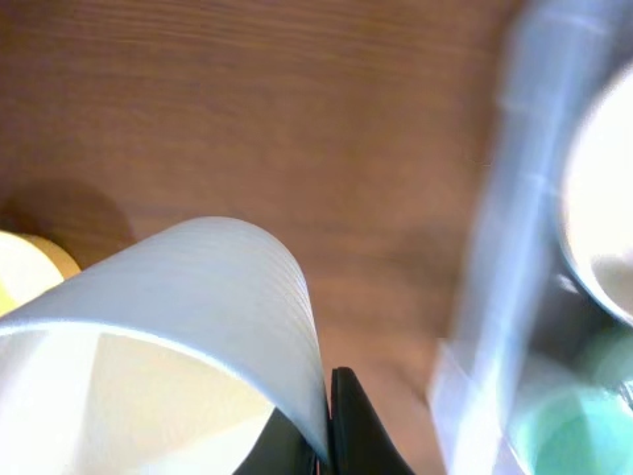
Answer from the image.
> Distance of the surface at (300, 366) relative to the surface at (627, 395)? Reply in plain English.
About 0.431 metres, straight-line.
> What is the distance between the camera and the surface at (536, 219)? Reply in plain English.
Roughly 0.361 metres from the viewpoint.
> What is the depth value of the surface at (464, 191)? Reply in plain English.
Estimated at 0.359 metres.
